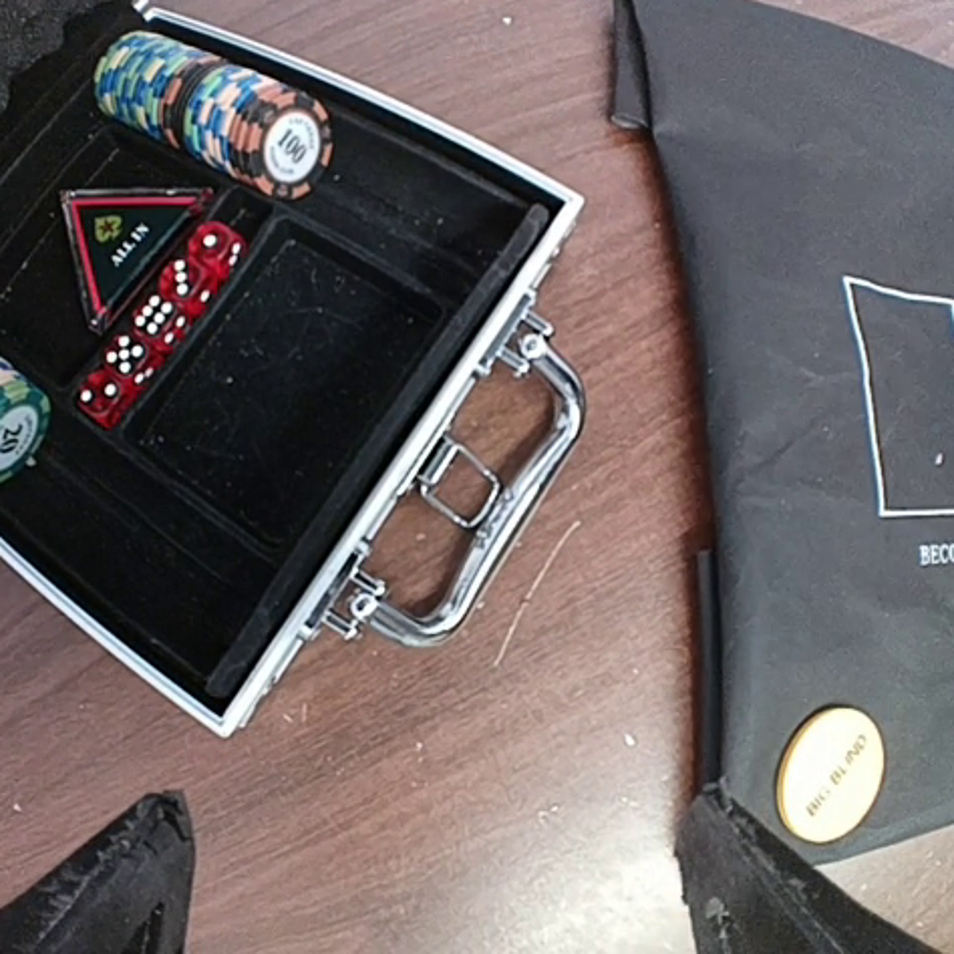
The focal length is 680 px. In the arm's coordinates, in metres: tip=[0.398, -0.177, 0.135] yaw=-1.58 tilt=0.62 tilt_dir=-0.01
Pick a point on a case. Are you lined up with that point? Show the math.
Case: at (202, 532)
Where the gripper would land if lowered straight down: (441, 718)
Error right in the image ≈ -0.079 m
Error up in the image ≈ 0.060 m
Image right, in the arm's axes = (cos(yaw), sin(yaw)) = (cos(-1.58), sin(-1.58)) = (-0.009, -1.000)
Image up, in the arm's axes = (-sin(yaw), cos(yaw)) = (1.000, -0.009)
Move = error right * image right + error up * image up = -0.079 * (-0.009, -1.000) + 0.060 * (1.000, -0.009) = (0.061, 0.078) m
Goal = tip + move = (0.398, -0.177) + (0.061, 0.078) = (0.459, -0.099) m
Length of the move = sqrt(0.061^2 + 0.078^2) = 0.099 m
Lined up (within 0.02 m)? 0.099 >= 0.02, so no
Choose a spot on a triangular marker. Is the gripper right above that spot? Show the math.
Triangular marker: at (121, 228)
Where the gripper would land if lowered straight down: (441, 718)
Error right in the image ≈ -0.121 m
Error up in the image ≈ 0.175 m
Image right, in the arm's axes = (cos(yaw), sin(yaw)) = (cos(-1.58), sin(-1.58)) = (-0.009, -1.000)
Image up, in the arm's axes = (-sin(yaw), cos(yaw)) = (1.000, -0.009)
Move = error right * image right + error up * image up = -0.121 * (-0.009, -1.000) + 0.175 * (1.000, -0.009) = (0.176, 0.119) m
Goal = tip + move = (0.398, -0.177) + (0.176, 0.119) = (0.574, -0.058) m
Length of the move = sqrt(0.176^2 + 0.119^2) = 0.212 m
Lined up (within 0.02 m)? 0.212 >= 0.02, so no
